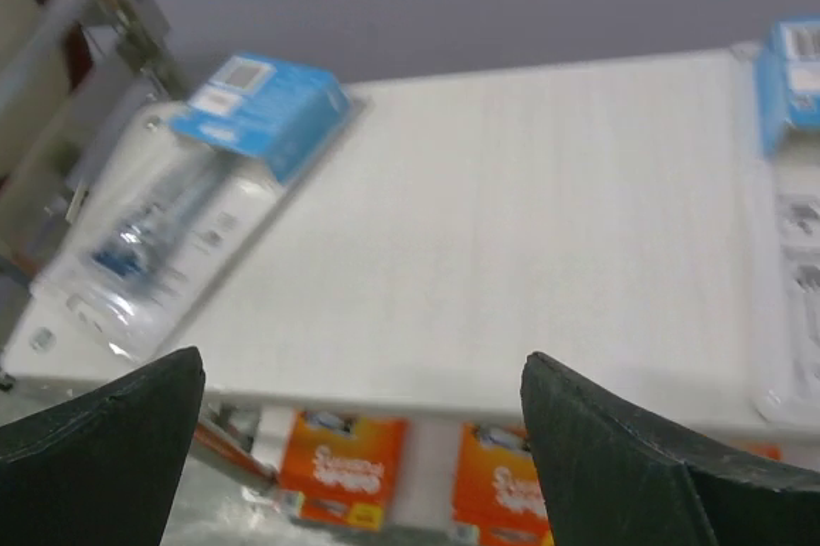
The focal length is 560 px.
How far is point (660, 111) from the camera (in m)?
0.265
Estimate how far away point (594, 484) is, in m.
0.100
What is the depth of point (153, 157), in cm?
34.4
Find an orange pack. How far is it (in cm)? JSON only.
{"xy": [340, 464], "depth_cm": 48.2}
